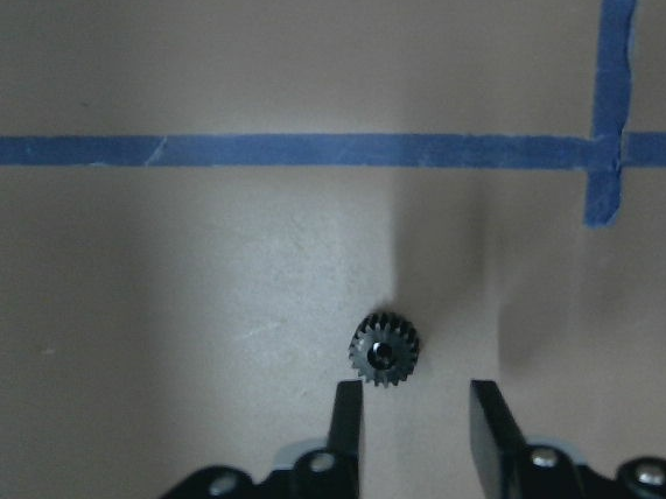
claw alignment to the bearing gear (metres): left by 0.009 and up by 0.018
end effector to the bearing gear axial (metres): 0.012
